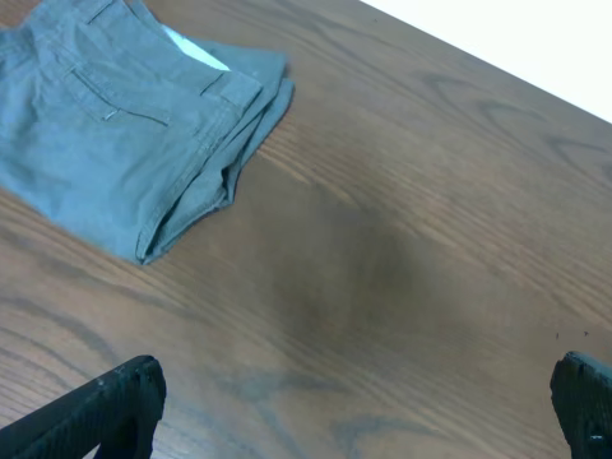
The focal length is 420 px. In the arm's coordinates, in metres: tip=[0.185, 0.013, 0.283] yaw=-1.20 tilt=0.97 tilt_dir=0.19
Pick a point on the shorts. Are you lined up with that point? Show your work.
Shorts: at (111, 128)
Going straight down, the gripper lands at: (271, 429)
Gap right in the image ≈ -0.191 m
Gap up in the image ≈ 0.273 m
Image right, in the arm's axes = (cos(yaw), sin(yaw)) = (cos(-1.20), sin(-1.20)) = (0.362, -0.932)
Image up, in the arm's axes = (-sin(yaw), cos(yaw)) = (0.932, 0.362)
Move = gap right × image right + gap up × image up = -0.191 × (0.362, -0.932) + 0.273 × (0.932, 0.362) = (0.185, 0.277) m
Target = tip + move = (0.185, 0.013) + (0.185, 0.277) = (0.370, 0.290) m
Length of the move = √(0.185² + 0.277²) = 0.333 m
Lined up (within 0.02 m)? 0.333 ≥ 0.02, so no
